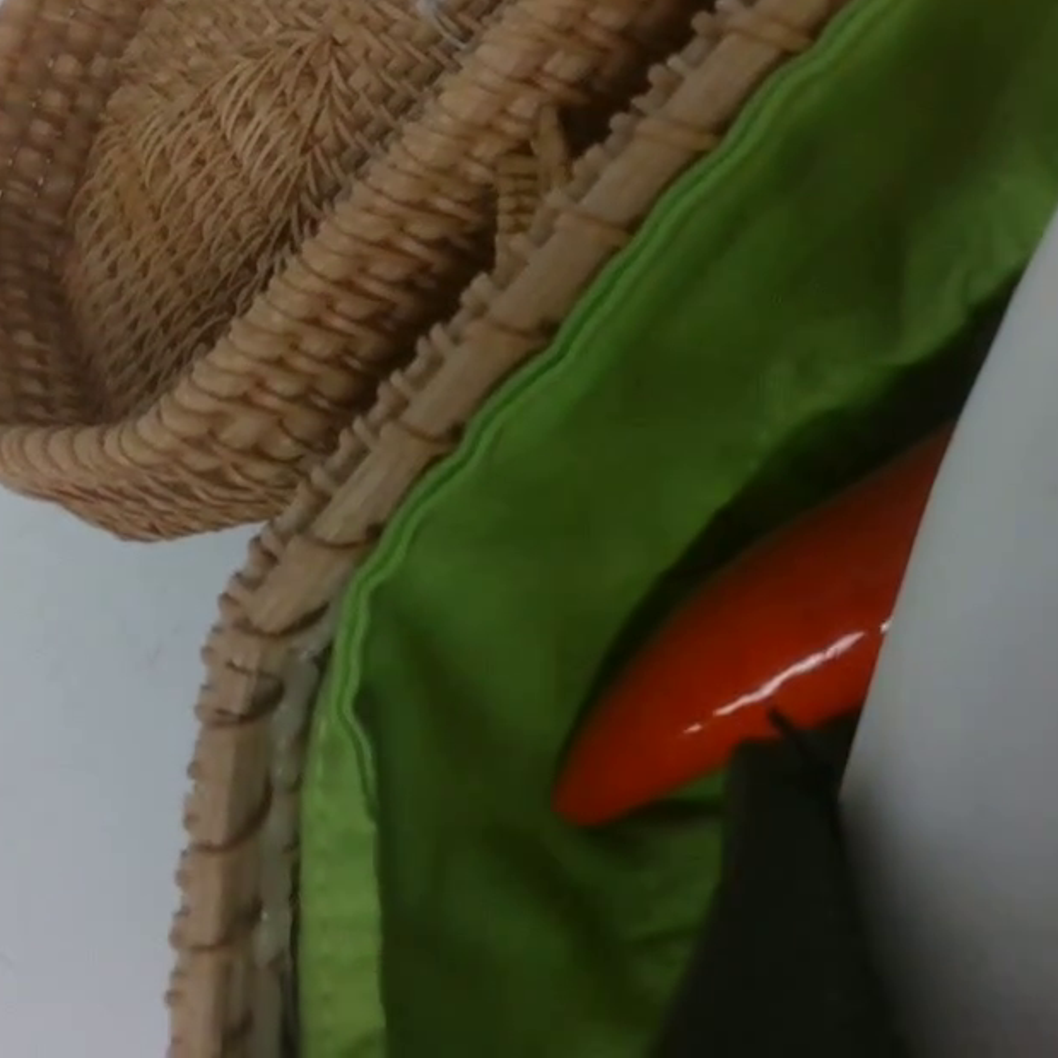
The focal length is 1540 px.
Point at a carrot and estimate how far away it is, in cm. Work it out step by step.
Location: (763, 650)
Opposite edges: (721, 572), (816, 724)
Apparent size = sqrt((816 - 721)^2 + (724 - 572)^2) = 179 px
True size ≈ 2.5 cm
Depth = focal length * true size / apparent size = 1540 * 2.5 / 179 = 21.5 cm
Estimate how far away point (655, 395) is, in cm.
19.4
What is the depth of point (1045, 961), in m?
0.084
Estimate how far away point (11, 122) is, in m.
0.318
